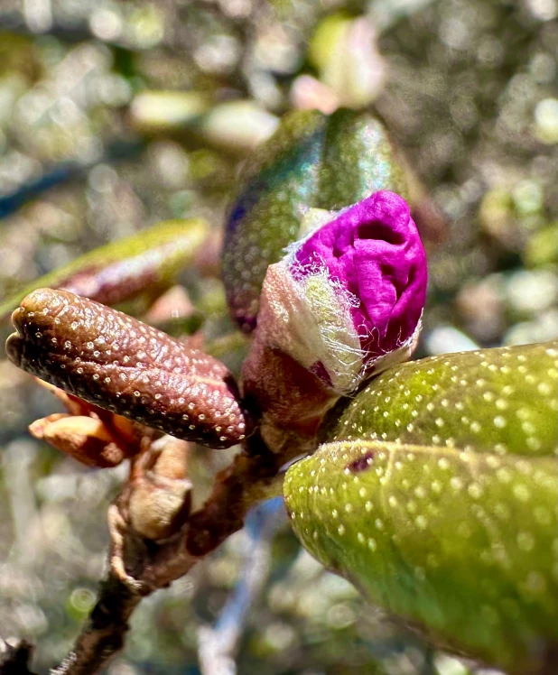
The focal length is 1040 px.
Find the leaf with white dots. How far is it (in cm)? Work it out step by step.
Location: (441, 540)
Endpoints: (297, 464), (557, 605)
Span in pixels = √((557 − 297)² + (605 − 464)²) = 296 px
Physical span ≈ 1.5 cm
Depth = focal length × physical span ÷ span in pixels = 1040 × 1.5 ÷ 296 = 5.3 cm
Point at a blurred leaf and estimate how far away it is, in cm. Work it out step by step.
Location: (299, 188)
Endpoints: (223, 278), (369, 114)
Span in pixels = √((369 − 223)² + (278 − 114)²) = 220 px
Physical span ≈ 1.7 cm
Depth = focal length × physical span ÷ span in pixels = 1040 × 1.7 ÷ 220 = 8.0 cm
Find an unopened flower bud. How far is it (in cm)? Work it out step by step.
Location: (339, 307)
Endpoints: (265, 415), (407, 206)
Span in pixels = √((407 − 265)² + (415 − 206)²) = 253 px
Physical span ≈ 1.6 cm
Depth = focal length × physical span ÷ span in pixels = 1040 × 1.6 ÷ 253 = 6.6 cm
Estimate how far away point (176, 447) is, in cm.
7.7
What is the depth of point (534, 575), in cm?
4.9
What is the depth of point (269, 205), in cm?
7.7
